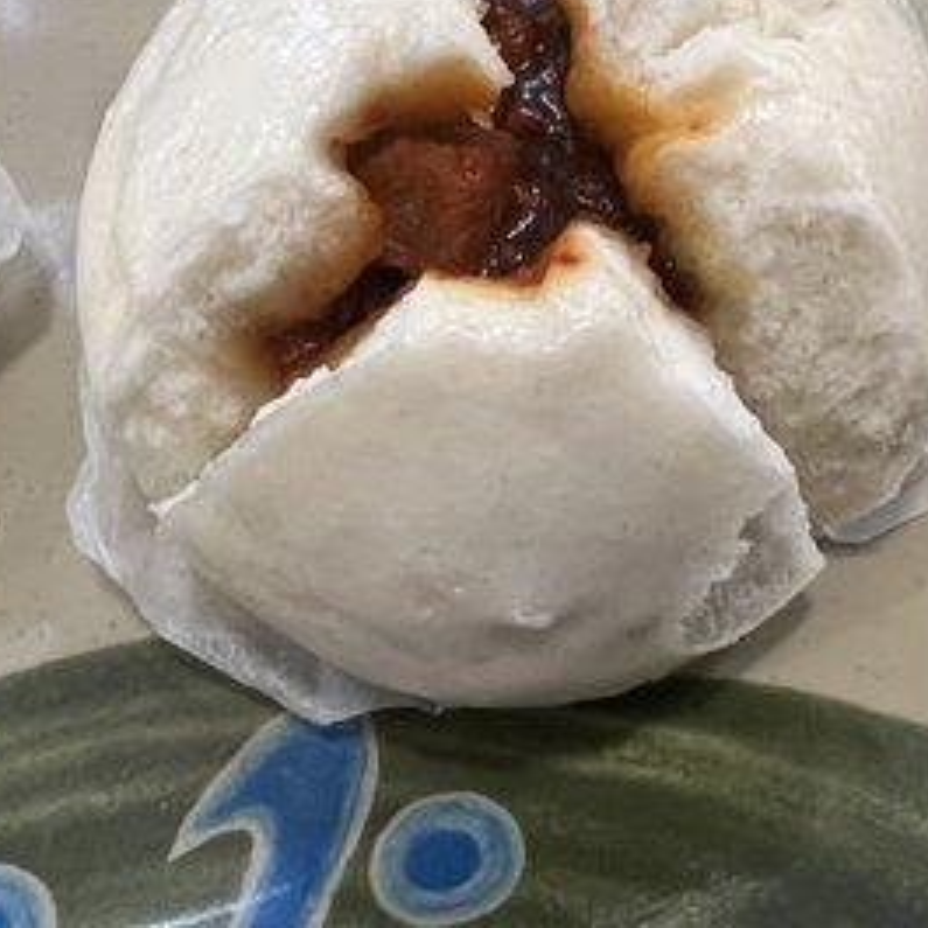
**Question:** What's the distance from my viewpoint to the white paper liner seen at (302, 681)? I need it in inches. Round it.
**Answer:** Roughly 10in from the viewpoint.

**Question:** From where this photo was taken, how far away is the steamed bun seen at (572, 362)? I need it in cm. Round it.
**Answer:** 23cm, roughly.

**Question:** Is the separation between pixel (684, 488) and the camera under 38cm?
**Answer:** yes

